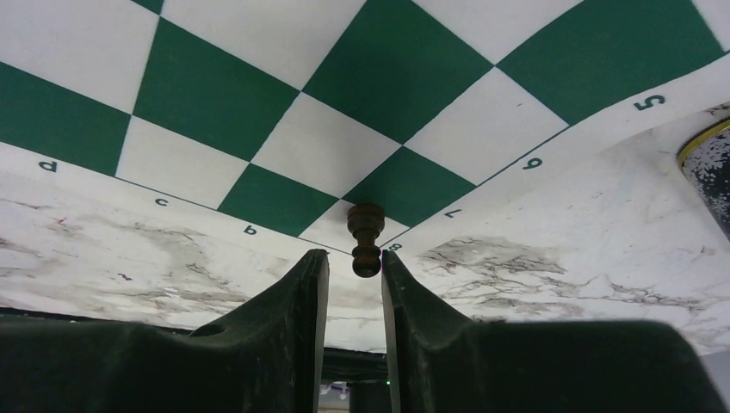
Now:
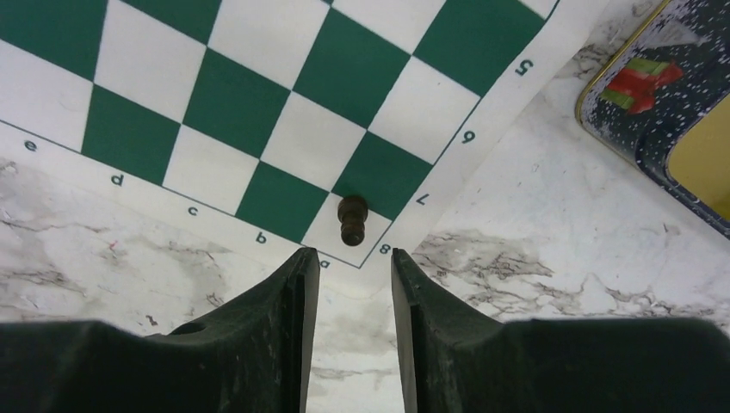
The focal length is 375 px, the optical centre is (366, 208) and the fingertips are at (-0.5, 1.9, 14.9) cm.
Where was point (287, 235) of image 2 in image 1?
[282, 230]
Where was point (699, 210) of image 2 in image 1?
out of view
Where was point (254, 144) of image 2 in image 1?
[242, 146]
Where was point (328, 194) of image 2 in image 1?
[337, 200]
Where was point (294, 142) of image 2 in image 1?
[300, 148]
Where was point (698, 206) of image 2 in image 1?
out of view
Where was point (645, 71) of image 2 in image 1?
out of view
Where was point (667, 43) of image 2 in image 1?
out of view
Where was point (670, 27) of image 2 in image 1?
out of view
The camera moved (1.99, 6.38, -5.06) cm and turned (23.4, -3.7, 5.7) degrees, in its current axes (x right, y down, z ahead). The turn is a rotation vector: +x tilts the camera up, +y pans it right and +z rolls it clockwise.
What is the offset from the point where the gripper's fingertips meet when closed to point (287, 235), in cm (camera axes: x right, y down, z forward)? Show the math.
In image 1: (282, 230)
Lens distortion: small
With the camera's turn undone = (282, 230) rotated by (-23.4, 3.7, -5.7) degrees = (310, 404)
Shift in y = 404 − 235 = 169 px
Pixels from centre = 404 − 208 = 196 px
Depth = (focal length × move down − pixels from centre × move ahead) / shift = (375 × 6.38 − 196 × (-5.06)) / 169 = (2392.5 − (-991.76)) / 169 = 3384.26 / 169 = 20.0 cm
Right of the camera = (x − centre x) × depth / focal length = (287 − 366) × 20.0 / 375 = -4.2 cm
Down from the camera = (y − centre y) × depth / focal length = (235 − 208) × 20.0 / 375 = 1.4 cm
Offset = (right, down, depth) − fingertips = (-4.2, 1.4, 20.0) − (-0.5, 1.9, 14.9) = (-3.7, -0.5, 5.1) cm
Between the fingers? no
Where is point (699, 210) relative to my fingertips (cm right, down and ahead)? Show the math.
In image 1: out of view, so can't triangulate
Depth by eye ≈ 13.9 cm
Right of the camera ≈ 12.5 cm
Down from the camera ≈ 0.1 cm
Offset = (right, down, depth) − fingertips = (12.5, 0.1, 13.9) − (-0.5, 1.9, 14.9) = (13.0, -1.8, -1.0) cm
Between the fingers? no
